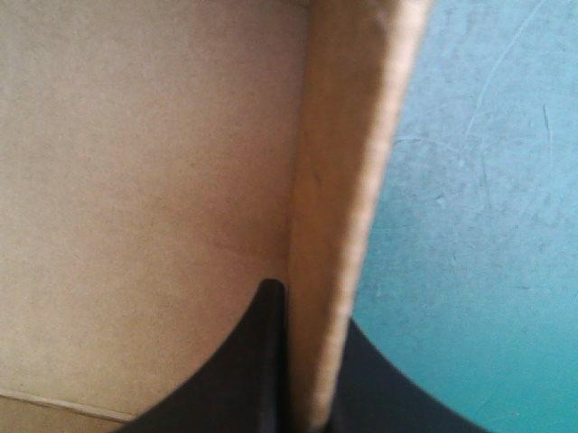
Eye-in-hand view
Distance of the surface at (119, 133) from the lens?
A) 7.8 cm B) 16.7 cm
=> B
Distance of the surface at (451, 22) from the lens?
A) 9.5 cm B) 16.0 cm
=> B
Distance of the surface at (445, 194) from the lens?
A) 17.2 cm B) 33.5 cm C) 65.3 cm
=> A
